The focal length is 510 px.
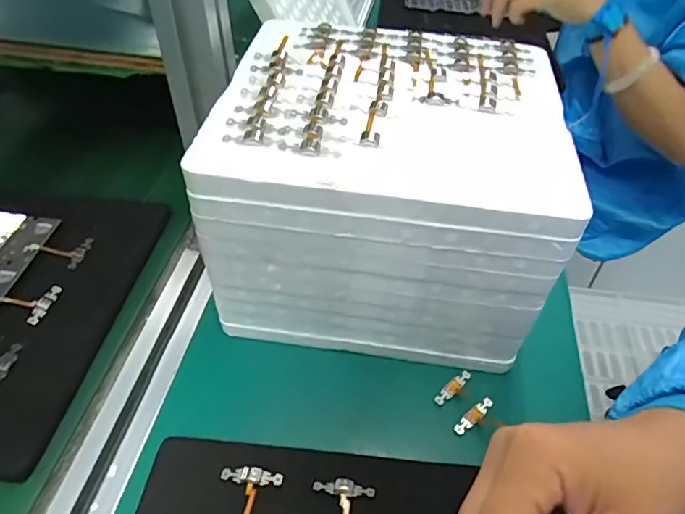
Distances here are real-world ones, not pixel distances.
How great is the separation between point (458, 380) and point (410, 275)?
0.354 ft

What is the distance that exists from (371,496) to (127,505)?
0.14 metres

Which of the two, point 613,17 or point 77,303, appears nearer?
point 77,303

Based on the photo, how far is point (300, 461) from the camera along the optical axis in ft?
1.01

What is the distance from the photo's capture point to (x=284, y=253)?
311 mm

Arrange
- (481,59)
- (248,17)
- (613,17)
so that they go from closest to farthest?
(481,59) < (248,17) < (613,17)

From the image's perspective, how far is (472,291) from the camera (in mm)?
314

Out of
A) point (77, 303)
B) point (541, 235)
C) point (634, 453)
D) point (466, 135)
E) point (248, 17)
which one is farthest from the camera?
point (248, 17)

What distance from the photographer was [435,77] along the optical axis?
0.34 m

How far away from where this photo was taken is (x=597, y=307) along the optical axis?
797 millimetres

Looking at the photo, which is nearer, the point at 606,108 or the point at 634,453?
the point at 634,453

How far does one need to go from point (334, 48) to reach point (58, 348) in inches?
11.67

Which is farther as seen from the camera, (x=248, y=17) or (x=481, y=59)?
(x=248, y=17)

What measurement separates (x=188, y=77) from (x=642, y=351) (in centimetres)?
72.3

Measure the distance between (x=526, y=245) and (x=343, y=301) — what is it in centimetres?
12.4

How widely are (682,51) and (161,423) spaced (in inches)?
26.06

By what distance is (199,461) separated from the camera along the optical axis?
1.010 ft

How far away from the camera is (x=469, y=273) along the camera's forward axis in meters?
0.30

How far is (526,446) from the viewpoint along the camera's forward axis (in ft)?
0.67

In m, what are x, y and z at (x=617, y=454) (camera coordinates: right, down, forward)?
(0.112, 0.081, 0.204)

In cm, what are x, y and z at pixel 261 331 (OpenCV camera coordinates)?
(-6.1, 5.6, 38.4)

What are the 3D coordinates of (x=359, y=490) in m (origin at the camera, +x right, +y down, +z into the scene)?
(0.010, 0.134, 0.294)

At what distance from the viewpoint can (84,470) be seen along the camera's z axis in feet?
1.07
